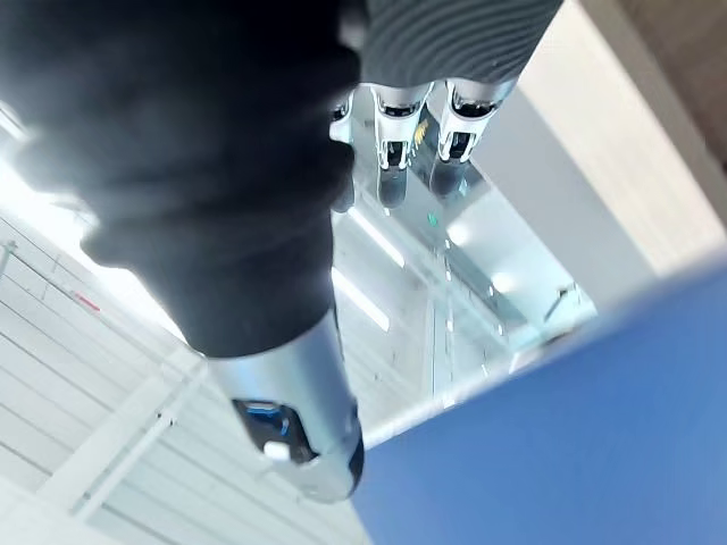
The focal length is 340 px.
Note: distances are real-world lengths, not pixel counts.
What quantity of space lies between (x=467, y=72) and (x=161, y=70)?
0.092 m

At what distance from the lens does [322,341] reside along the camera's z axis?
0.065 metres

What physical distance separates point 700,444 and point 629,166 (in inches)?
8.92

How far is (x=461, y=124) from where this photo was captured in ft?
0.487

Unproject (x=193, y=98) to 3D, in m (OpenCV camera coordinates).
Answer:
(-0.018, -0.021, 0.039)

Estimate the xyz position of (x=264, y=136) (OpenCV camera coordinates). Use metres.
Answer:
(-0.011, -0.019, 0.043)

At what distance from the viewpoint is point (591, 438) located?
0.181m

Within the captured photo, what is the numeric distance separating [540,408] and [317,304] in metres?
0.176

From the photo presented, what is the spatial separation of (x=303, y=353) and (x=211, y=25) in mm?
48

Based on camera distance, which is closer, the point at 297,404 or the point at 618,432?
the point at 297,404

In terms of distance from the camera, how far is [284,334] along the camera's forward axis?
0.059 metres

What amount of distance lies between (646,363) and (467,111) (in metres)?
0.150

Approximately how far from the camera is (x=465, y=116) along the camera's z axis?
0.144 metres

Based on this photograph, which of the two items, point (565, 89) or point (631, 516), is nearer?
point (631, 516)

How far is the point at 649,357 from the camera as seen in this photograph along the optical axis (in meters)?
0.169

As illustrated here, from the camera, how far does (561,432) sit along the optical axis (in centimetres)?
18.5

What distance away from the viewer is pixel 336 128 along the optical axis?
4.88 inches

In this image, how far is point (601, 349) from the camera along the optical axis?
0.574 ft

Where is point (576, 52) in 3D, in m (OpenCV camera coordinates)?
(0.172, -0.179, 0.265)

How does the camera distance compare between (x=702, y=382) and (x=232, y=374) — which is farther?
(x=702, y=382)

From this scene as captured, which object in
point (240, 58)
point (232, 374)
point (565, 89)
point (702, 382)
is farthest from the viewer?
point (565, 89)

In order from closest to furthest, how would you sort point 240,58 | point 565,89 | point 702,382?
point 240,58
point 702,382
point 565,89

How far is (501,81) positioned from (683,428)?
0.183m
